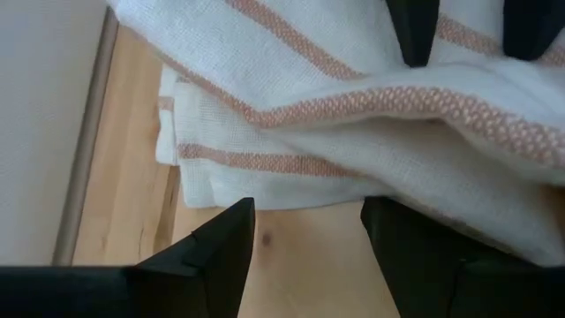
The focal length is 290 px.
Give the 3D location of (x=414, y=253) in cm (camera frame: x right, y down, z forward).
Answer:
(3.3, 2.3, 7.3)

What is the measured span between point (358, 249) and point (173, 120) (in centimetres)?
9.8

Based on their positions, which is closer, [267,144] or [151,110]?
[267,144]

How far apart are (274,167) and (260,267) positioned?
0.137 ft

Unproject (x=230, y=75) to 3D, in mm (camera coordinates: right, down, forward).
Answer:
(-19, -30, 98)

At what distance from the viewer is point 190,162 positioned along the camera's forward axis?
0.13 metres

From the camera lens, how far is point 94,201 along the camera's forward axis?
0.515ft

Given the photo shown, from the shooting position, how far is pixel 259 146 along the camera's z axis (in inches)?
4.37

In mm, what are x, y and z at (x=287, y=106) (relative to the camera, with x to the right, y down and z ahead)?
(1, -18, 91)

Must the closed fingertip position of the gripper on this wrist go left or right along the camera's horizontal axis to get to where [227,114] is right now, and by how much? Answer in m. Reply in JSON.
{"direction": "left", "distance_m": 0.033}

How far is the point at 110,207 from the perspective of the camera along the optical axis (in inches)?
5.98

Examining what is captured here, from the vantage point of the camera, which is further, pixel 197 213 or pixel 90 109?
pixel 90 109

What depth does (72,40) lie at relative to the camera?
0.16 m

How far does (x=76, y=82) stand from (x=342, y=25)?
0.497 ft

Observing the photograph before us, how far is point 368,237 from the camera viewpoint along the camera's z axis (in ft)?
0.34

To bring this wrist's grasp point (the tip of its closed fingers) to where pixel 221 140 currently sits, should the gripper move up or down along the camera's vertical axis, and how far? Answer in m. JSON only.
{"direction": "up", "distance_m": 0.028}

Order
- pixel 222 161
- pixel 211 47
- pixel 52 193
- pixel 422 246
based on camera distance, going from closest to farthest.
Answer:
pixel 422 246 → pixel 211 47 → pixel 222 161 → pixel 52 193

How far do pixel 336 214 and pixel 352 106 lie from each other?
0.154 feet

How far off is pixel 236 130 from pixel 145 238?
0.07 m

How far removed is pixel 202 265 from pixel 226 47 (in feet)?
0.24

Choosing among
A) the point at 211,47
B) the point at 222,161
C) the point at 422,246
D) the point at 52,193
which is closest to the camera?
the point at 422,246

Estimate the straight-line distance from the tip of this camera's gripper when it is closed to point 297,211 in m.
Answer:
0.008

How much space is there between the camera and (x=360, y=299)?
101 mm

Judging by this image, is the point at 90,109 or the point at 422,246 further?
the point at 90,109

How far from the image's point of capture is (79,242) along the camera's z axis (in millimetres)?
155

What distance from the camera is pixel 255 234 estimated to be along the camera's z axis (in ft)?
0.40

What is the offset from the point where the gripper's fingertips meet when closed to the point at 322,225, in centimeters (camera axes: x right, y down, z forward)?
(0.5, 0.5, 0.2)
